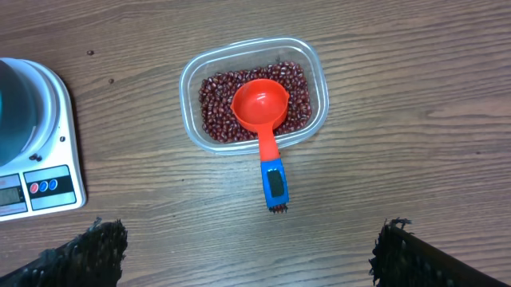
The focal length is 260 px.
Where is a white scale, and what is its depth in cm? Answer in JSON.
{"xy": [41, 184], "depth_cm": 35.5}
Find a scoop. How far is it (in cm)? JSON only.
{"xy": [261, 96], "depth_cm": 32.0}
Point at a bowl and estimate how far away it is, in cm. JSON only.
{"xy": [245, 55], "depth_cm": 29.3}
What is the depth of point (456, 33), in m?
0.333
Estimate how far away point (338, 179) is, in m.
0.337
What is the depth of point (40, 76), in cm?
34.3
